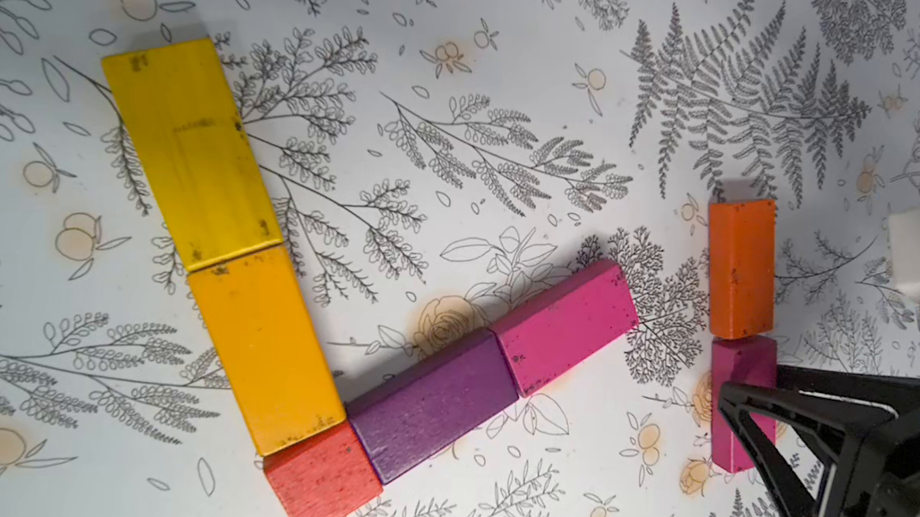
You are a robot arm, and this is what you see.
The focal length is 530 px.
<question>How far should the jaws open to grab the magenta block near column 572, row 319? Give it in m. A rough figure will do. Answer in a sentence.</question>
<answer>The real-world width of the magenta block near column 572, row 319 is close to 0.03 m.</answer>
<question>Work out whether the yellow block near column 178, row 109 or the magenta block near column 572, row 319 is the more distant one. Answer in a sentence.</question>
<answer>Between the yellow block near column 178, row 109 and the magenta block near column 572, row 319, the greater distance from the camera belongs to the magenta block.</answer>
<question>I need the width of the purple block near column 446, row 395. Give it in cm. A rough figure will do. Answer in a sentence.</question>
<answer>To fit around the purple block near column 446, row 395, the fingers should spread 3 cm.</answer>
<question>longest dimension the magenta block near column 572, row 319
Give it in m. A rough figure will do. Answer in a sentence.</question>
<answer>The longest side of the magenta block near column 572, row 319 is approximately 0.06 m.</answer>
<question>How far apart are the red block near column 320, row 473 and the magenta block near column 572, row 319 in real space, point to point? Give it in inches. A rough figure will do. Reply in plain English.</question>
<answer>Straight-line distance, the red block near column 320, row 473 to the magenta block near column 572, row 319: 4 in.</answer>
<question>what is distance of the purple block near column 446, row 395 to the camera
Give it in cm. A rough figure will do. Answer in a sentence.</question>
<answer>The purple block near column 446, row 395 appears at a camera distance of 20 cm.</answer>
